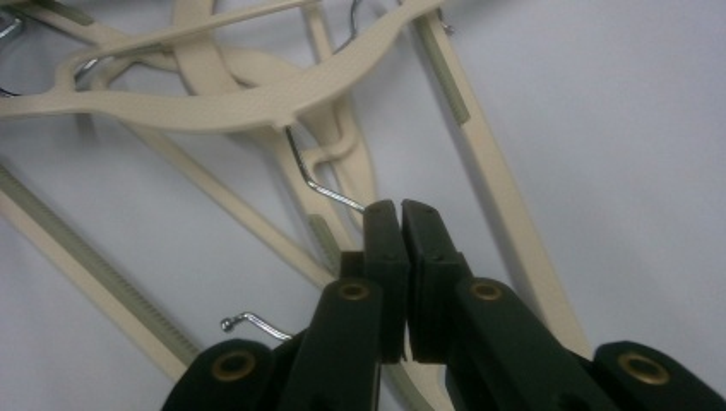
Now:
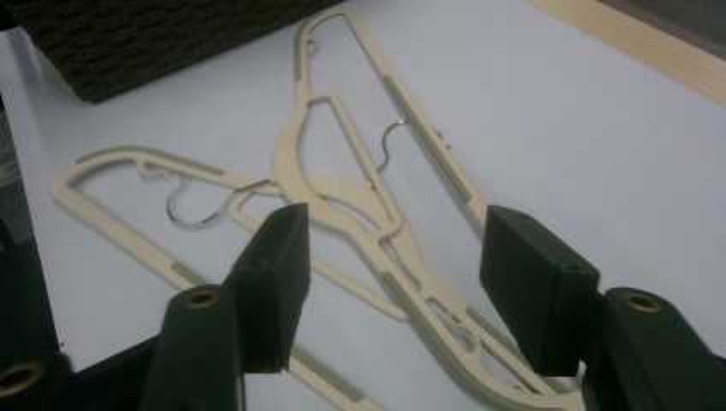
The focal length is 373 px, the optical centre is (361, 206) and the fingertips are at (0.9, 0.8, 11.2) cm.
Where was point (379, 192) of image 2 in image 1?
[330, 86]
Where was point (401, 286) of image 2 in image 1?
[333, 237]
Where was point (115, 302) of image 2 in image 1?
out of view
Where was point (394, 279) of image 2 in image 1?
[325, 226]
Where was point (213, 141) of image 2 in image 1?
out of view
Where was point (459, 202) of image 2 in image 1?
[450, 122]
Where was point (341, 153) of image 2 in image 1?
[284, 17]
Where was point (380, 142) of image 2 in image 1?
[348, 12]
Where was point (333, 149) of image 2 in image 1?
[271, 10]
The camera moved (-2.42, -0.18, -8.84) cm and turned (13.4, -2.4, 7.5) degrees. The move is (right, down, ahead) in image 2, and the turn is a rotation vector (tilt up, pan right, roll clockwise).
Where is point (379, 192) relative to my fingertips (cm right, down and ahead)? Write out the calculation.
Match in image 1: (330, 86)
Lens distortion: small
Without the rotation = (330, 86) rotated by (-13.4, 2.4, -7.5) degrees = (338, 181)
Shift in x = 338 - 379 = -41 px
Pixels from centre = 338 - 361 = -23 px
Depth = (focal length · move right - pixels from centre · move ahead) / shift = (373 · (-2.42) - (-23) · (-8.84)) / (-41) = (-902.66 - 203.32) / (-41) = -1105.98 / (-41) = 27.0 cm
Right of the camera = (x - centre x) · depth / focal length = (379 - 361) · 27.0 / 373 = 1.3 cm
Down from the camera = (y - centre y) · depth / focal length = (192 - 206) · 27.0 / 373 = -1.0 cm
Offset = (right, down, depth) - fingertips = (1.3, -1.0, 27.0) - (0.9, 0.8, 11.2) = (0.4, -1.8, 15.8) cm
Is that point where the fingertips would close? no
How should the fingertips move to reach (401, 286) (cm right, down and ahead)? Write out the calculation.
Match in image 1: (333, 237)
Lens distortion: small
Without the rotation = (333, 237) rotated by (-13.4, 2.4, -7.5) degrees = (358, 330)
Shift in y = 330 - 286 = 44 px
Pixels from centre = 330 - 206 = 124 px
Depth = (focal length · move down - pixels from centre · move ahead) / shift = (373 · (-0.18) - 124 · (-8.84)) / 44 = (-67.14 - (-1096.16)) / 44 = 1029.02 / 44 = 23.4 cm
Right of the camera = (x - centre x) · depth / focal length = (401 - 361) · 23.4 / 373 = 2.5 cm
Down from the camera = (y - centre y) · depth / focal length = (286 - 206) · 23.4 / 373 = 5.0 cm
Offset = (right, down, depth) - fingertips = (2.5, 5.0, 23.4) - (0.9, 0.8, 11.2) = (1.6, 4.2, 12.2) cm
Is that point where the fingertips would close? no
